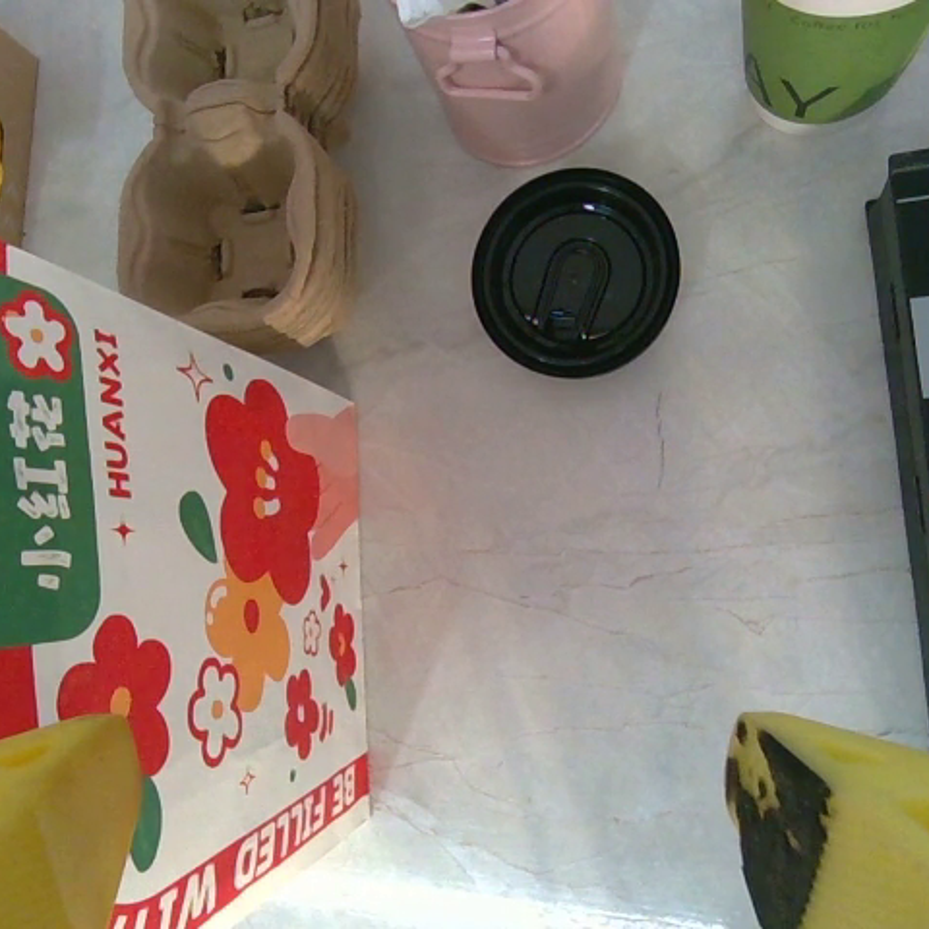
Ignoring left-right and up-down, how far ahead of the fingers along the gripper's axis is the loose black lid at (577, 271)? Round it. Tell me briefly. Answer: 11 inches.
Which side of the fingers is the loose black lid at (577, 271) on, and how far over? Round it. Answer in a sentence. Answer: I'd say 3 inches right.
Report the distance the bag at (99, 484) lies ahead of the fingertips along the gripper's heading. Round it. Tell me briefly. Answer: The bag at (99, 484): 5 inches.
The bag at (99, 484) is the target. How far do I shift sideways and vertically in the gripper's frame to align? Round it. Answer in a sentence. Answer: Shift 4 inches left and 1 inch down.
